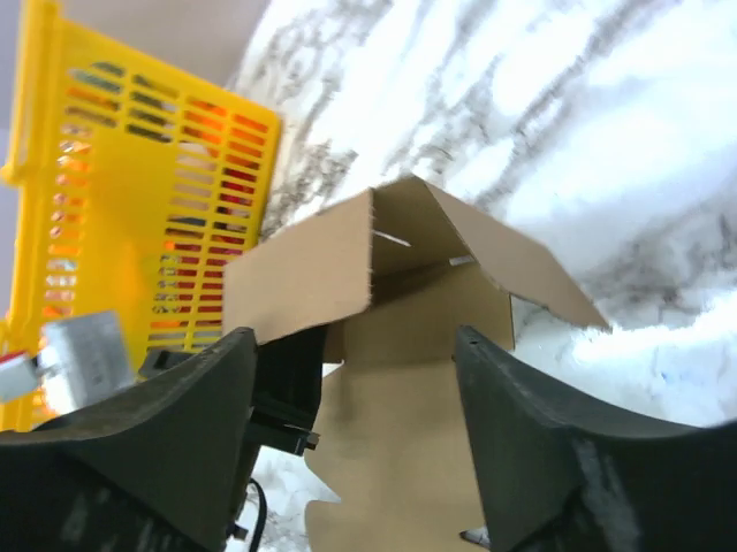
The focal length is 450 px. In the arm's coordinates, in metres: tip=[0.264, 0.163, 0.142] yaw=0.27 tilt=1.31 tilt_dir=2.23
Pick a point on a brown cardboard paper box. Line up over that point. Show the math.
Brown cardboard paper box: pixel (366, 269)
Spot straight below the gripper: (569, 351)
Gap right in the image ~ -0.022 m
Gap up in the image ~ 0.031 m
Image right, in the arm's axes = (cos(yaw), sin(yaw)) = (cos(0.27), sin(0.27)) = (0.964, 0.267)
Image up, in the arm's axes = (-sin(yaw), cos(yaw)) = (-0.267, 0.964)
Move = gap right * image right + gap up * image up = -0.022 * (0.964, 0.267) + 0.031 * (-0.267, 0.964) = (-0.029, 0.024) m
Goal = tip + move = (0.264, 0.163) + (-0.029, 0.024) = (0.235, 0.187) m
Distance to move = sqrt((-0.029)**2 + 0.024**2) = 0.038 m
Lined up to begin with (within 0.02 m)? 0.038 >= 0.02, so no
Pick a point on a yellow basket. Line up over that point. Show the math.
Yellow basket: pixel (139, 166)
Spot straight below the gripper: (569, 351)
Gap right in the image ~ -0.333 m
Gap up in the image ~ 0.197 m
Image right, in the arm's axes = (cos(yaw), sin(yaw)) = (cos(0.27), sin(0.27)) = (0.964, 0.267)
Image up, in the arm's axes = (-sin(yaw), cos(yaw)) = (-0.267, 0.964)
Move = gap right * image right + gap up * image up = -0.333 * (0.964, 0.267) + 0.197 * (-0.267, 0.964) = (-0.374, 0.101) m
Goal = tip + move = (0.264, 0.163) + (-0.374, 0.101) = (-0.110, 0.264) m
Distance to move = sqrt((-0.374)**2 + 0.101**2) = 0.387 m
Lined up to begin with (within 0.02 m)? 0.387 >= 0.02, so no
